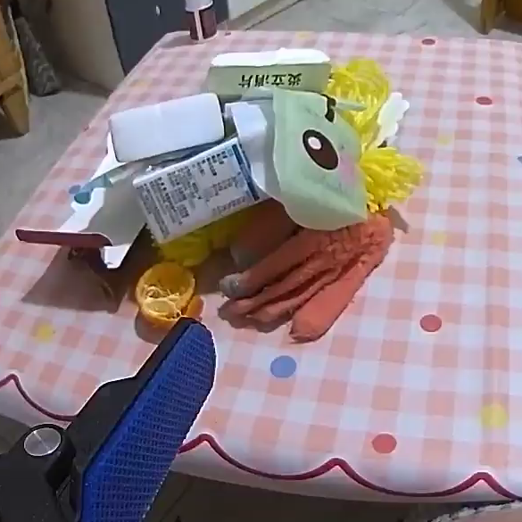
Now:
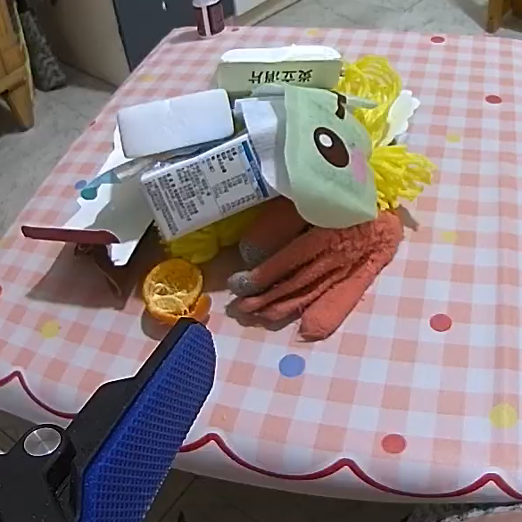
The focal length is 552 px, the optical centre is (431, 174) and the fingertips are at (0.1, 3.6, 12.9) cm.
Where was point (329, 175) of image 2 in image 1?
[318, 178]
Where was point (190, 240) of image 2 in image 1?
[182, 243]
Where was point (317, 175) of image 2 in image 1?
[306, 178]
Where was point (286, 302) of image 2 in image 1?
[277, 303]
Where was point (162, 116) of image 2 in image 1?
[153, 120]
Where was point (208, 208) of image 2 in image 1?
[199, 211]
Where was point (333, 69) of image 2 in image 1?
[322, 72]
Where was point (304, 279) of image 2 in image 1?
[295, 281]
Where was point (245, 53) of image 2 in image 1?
[236, 58]
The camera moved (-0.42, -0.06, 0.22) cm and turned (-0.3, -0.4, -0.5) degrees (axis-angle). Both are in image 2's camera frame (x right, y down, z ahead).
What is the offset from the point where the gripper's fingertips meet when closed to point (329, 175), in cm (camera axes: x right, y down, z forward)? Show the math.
Match in image 1: (318, 178)
Lens distortion: small
Without the rotation = (318, 178) rotated by (0.3, 0.4, 0.5) degrees = (322, 174)
Disparity in x = 322 - 329 = -7 px, too small to triangulate
Estimated depth ≈ 28.4 cm
Right of the camera = (x - centre x) × depth / focal length = (329 - 431) × 28.4 / 552 = -5.2 cm
Down from the camera = (y - centre y) × depth / focal length = (175 - 174) × 28.4 / 552 = 0.1 cm
From the fingertips = (right, down, depth) - fingertips = (-5.2, 0.1, 28.4) - (0.1, 3.6, 12.9) = (-5.3, -3.5, 15.5) cm
Between the fingers? no
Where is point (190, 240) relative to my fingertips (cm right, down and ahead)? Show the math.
Match in image 1: (182, 243)
Lens distortion: too large to triangulate
Estimated depth ≈ 30.6 cm
Right of the camera ≈ -14.4 cm
Down from the camera ≈ 3.9 cm
From the fingertips = (right, down, depth) - fingertips = (-14.4, 3.9, 30.6) - (0.1, 3.6, 12.9) = (-14.5, 0.3, 17.7) cm
Between the fingers? no
